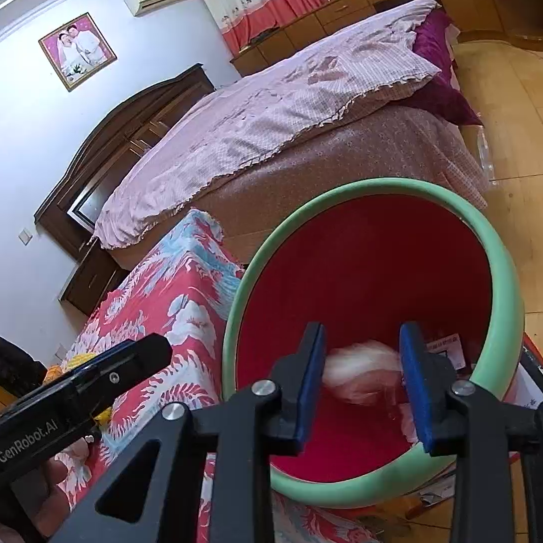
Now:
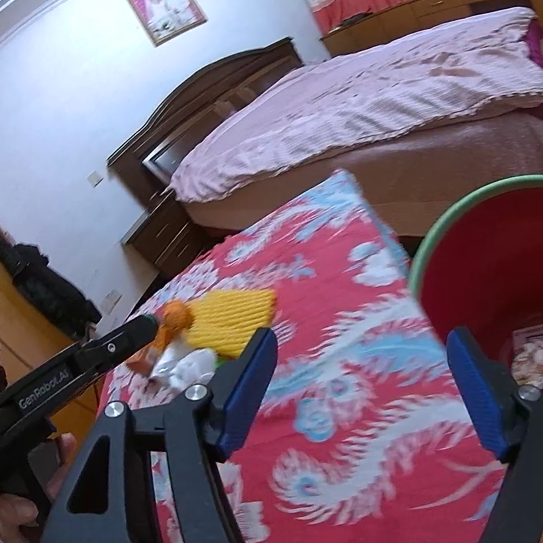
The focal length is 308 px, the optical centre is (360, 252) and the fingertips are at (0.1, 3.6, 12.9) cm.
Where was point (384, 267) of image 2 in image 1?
[185, 323]
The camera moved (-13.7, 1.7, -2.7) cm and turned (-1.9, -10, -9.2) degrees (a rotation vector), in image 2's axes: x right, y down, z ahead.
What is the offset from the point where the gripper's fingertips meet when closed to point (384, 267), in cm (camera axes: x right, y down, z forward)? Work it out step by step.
Match in image 1: (185, 323)
Lens distortion: too large to triangulate
Depth ≈ 27.7 cm
Right of the camera = (x - centre x) * depth / focal length = (384 - 360) * 27.7 / 308 = 2.2 cm
Down from the camera = (y - centre y) * depth / focal length = (267 - 252) * 27.7 / 308 = 1.3 cm
Offset = (right, down, depth) - fingertips = (2.2, 1.3, 27.7) - (0.1, 3.6, 12.9) = (2.1, -2.3, 14.8) cm
Is that point where the fingertips would close? no
